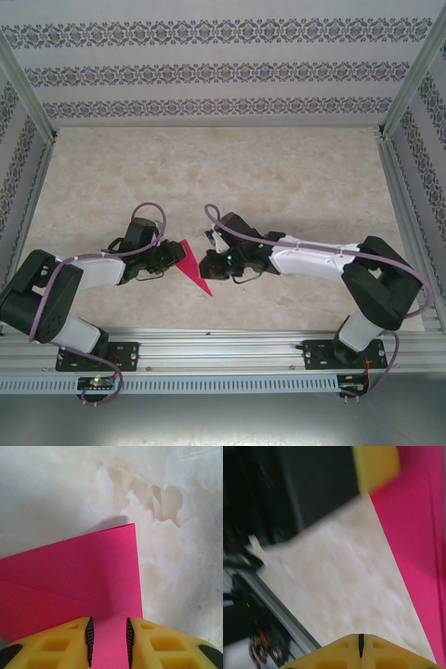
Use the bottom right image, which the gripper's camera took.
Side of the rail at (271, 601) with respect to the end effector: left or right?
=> The rail at (271, 601)? left.
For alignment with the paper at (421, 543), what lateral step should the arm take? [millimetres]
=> Close to 40 millimetres right.
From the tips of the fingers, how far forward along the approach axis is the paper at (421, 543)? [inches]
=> About 2.4 inches, forward only.
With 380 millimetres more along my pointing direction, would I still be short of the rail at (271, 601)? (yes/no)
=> No.
